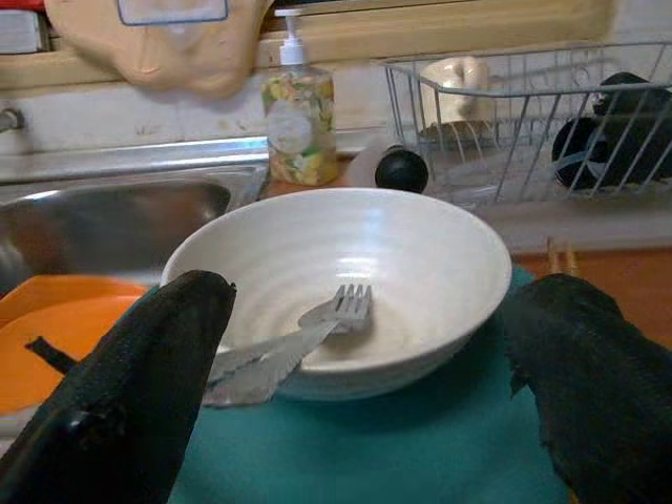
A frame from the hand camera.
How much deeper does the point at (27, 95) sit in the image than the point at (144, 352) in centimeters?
Approximately 53.3 cm
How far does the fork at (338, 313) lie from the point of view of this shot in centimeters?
Approximately 24.2 cm
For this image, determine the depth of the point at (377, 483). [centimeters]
Approximately 16.5 cm
